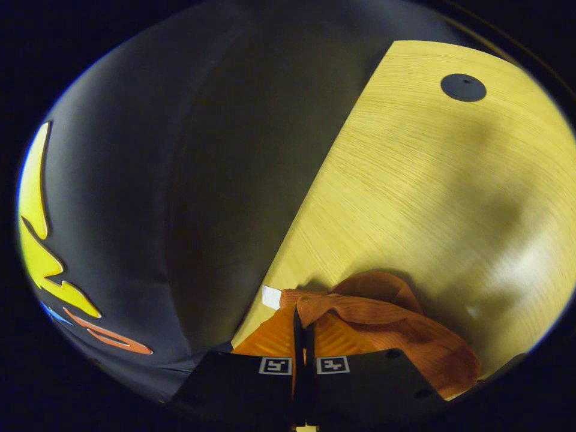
Which is nearer to us in this shot, the garment at x=392, y=324 or the point at x=386, y=151?
(A) the garment at x=392, y=324
(B) the point at x=386, y=151
(A)
Let me know the depth of the point at x=243, y=179.
(A) 101.5 cm
(B) 217.8 cm
(C) 47.3 cm
(D) 22.1 cm
(D)
How far from the camera would you say the point at x=275, y=356 is?
(A) 14.5 cm
(B) 6.7 cm
(B)
For this image, determine the depth of the point at x=301, y=266.
(A) 62.8 cm
(B) 15.7 cm
(C) 31.4 cm
(D) 125.6 cm
(C)
Measure the point at x=432, y=300 to the point at x=361, y=195, straight line.
(A) 8.4 cm
(B) 16.4 cm
(B)
What's the depth to the point at x=341, y=138?
(A) 15.8 cm
(B) 79.2 cm
(C) 27.0 cm
(D) 46.2 cm
(C)
Guess how far the point at x=361, y=195 is from the lens.
(A) 36.7 cm
(B) 22.9 cm
(B)
How far from the camera would you say the point at x=432, y=300 is?
(A) 26.5 cm
(B) 6.1 cm
(C) 12.8 cm
(D) 55.2 cm
(C)
